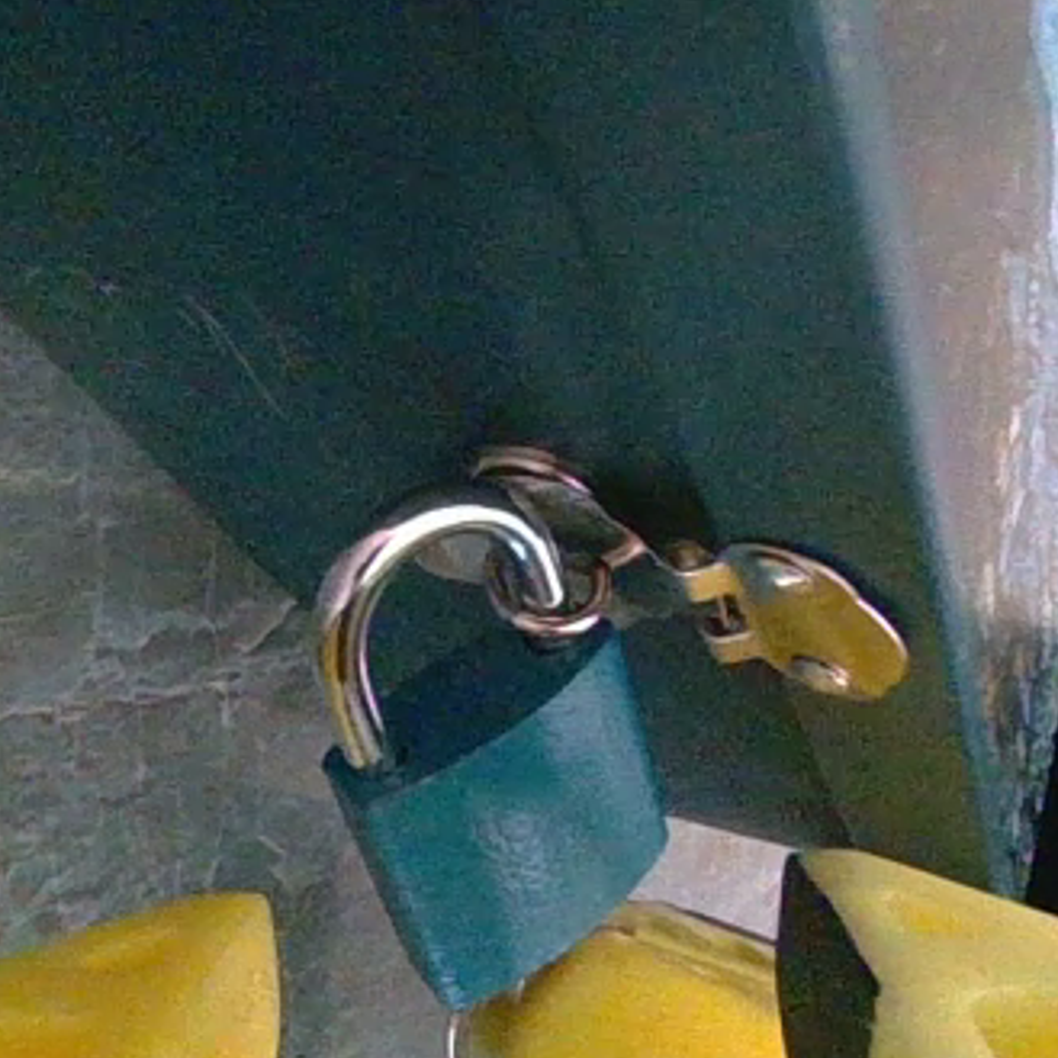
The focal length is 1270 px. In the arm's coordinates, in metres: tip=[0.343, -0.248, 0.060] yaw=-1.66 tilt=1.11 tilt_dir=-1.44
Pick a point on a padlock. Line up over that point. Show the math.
Padlock: pixel (503, 805)
Spot straight below the gripper: (64, 781)
Gap right in the picture ≈ -0.001 m
Gap up in the picture ≈ 0.010 m
Picture right, in the arm's axes = (cos(yaw), sin(yaw)) = (cos(-1.66), sin(-1.66)) = (-0.089, -0.996)
Picture up, in the arm's axes = (-sin(yaw), cos(yaw)) = (0.996, -0.089)
Move = gap right × picture right + gap up × picture up = -0.001 × (-0.089, -0.996) + 0.010 × (0.996, -0.089) = (0.010, 0.000) m
Goal = tip + move = (0.343, -0.248) + (0.010, 0.000) = (0.353, -0.248) m
Length of the move = √(0.010² + 0.000²) = 0.010 m
Lined up already (within 0.02 m)? 0.010 < 0.02, so yes
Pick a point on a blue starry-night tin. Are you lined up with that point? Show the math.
Blue starry-night tin: pixel (464, 65)
Spot straight below the gripper: (64, 781)
Gap right in the picture ≈ -0.018 m (measured in the arm's xy plane; from this camera angle, the point appears right of the landing spot)
Gap up in the picture ≈ 0.061 m
Picture right, in the arm's axes = (cos(yaw), sin(yaw)) = (cos(-1.66), sin(-1.66)) = (-0.089, -0.996)
Picture up, in the arm's axes = (-sin(yaw), cos(yaw)) = (0.996, -0.089)
Move = gap right × picture right + gap up × picture up = -0.018 × (-0.089, -0.996) + 0.061 × (0.996, -0.089) = (0.062, 0.012) m
Goal = tip + move = (0.343, -0.248) + (0.062, 0.012) = (0.405, -0.236) m
Length of the move = √(0.062² + 0.012²) = 0.063 m
Lined up (within 0.02 m)? 0.063 ≥ 0.02, so no
